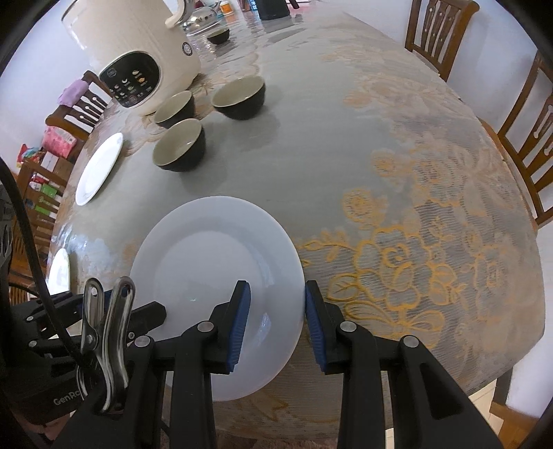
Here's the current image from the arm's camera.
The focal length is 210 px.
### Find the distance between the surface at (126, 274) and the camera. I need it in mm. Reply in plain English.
From the viewpoint of this photo, the surface at (126, 274) is 178 millimetres away.

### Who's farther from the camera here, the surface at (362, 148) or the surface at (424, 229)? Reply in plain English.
Out of the surface at (362, 148) and the surface at (424, 229), the one further from the camera is the surface at (362, 148).

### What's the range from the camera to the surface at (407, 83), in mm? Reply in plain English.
Looking through the camera, the surface at (407, 83) is about 178 millimetres away.

